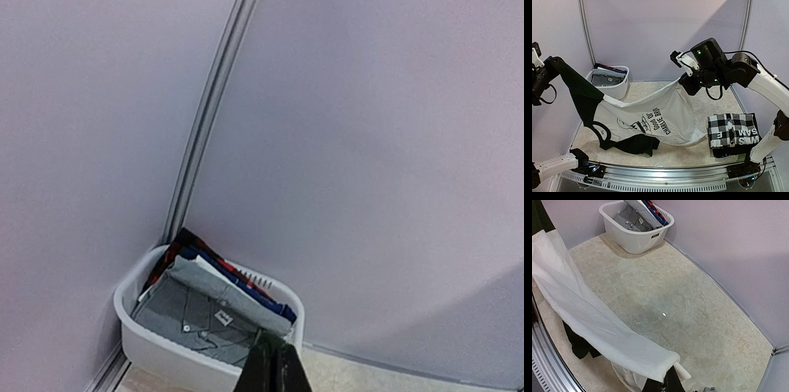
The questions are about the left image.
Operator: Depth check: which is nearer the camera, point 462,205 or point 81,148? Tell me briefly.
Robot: That would be point 81,148.
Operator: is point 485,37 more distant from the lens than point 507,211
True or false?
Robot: False
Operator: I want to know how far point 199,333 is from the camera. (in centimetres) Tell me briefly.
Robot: That's 63.3 cm.
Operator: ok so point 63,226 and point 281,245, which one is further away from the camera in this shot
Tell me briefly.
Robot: Point 281,245 is further away.
